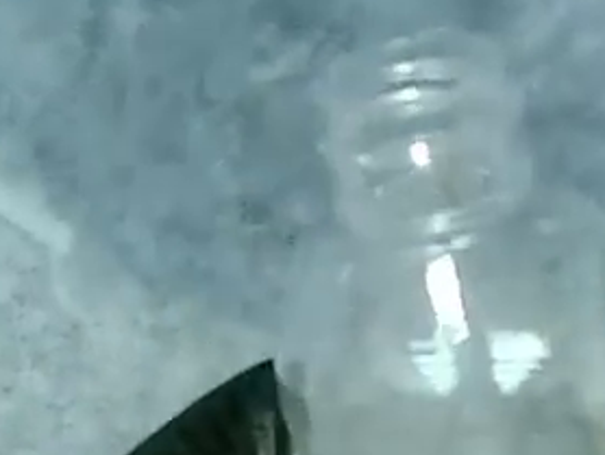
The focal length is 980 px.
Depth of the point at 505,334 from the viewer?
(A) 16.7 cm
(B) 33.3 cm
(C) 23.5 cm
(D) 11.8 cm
D
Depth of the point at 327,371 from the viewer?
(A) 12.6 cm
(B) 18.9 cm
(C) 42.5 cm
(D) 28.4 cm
A
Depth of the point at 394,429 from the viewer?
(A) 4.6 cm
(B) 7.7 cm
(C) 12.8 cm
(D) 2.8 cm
C
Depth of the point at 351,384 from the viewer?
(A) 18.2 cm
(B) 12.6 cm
B
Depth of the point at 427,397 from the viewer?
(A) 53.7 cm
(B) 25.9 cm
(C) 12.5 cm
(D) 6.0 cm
C
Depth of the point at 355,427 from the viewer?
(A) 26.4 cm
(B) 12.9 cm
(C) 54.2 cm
B
